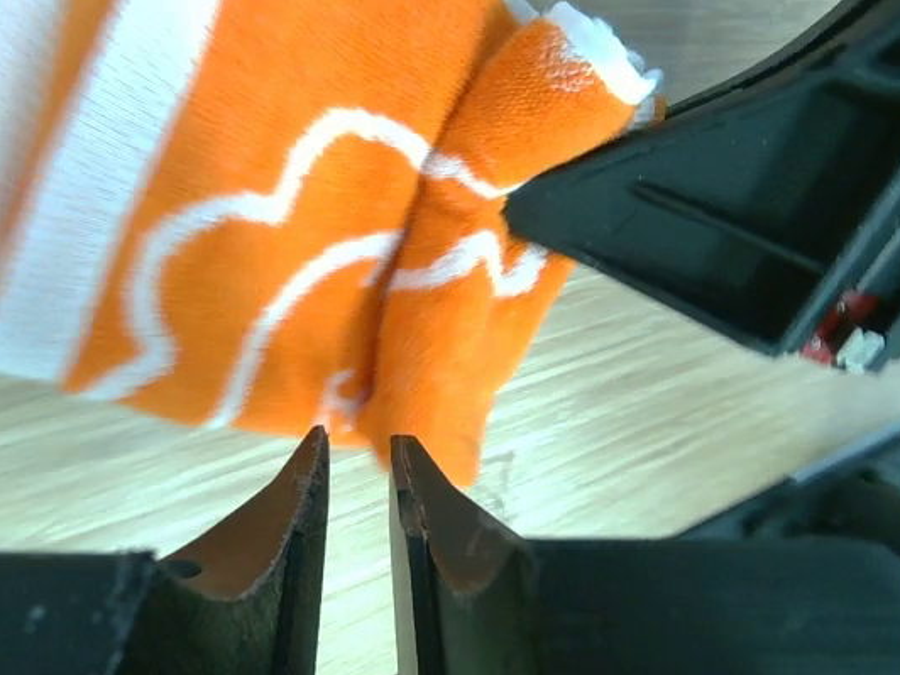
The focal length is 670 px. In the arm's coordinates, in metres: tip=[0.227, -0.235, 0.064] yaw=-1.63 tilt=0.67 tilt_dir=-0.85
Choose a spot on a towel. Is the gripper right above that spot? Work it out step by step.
Towel: pixel (210, 185)
Spot straight below the gripper: (296, 384)
Offset right in the picture ~ -0.017 m
Offset up in the picture ~ 0.053 m
Picture right, in the arm's axes = (cos(yaw), sin(yaw)) = (cos(-1.63), sin(-1.63)) = (-0.059, -0.998)
Picture up, in the arm's axes = (-sin(yaw), cos(yaw)) = (0.998, -0.059)
Move = offset right * picture right + offset up * picture up = -0.017 * (-0.059, -0.998) + 0.053 * (0.998, -0.059) = (0.054, 0.014) m
New position = tip + move = (0.227, -0.235) + (0.054, 0.014) = (0.281, -0.221) m
Length of the move = sqrt(0.054**2 + 0.014**2) = 0.056 m
Lined up (within 0.02 m)? 0.056 >= 0.02, so no
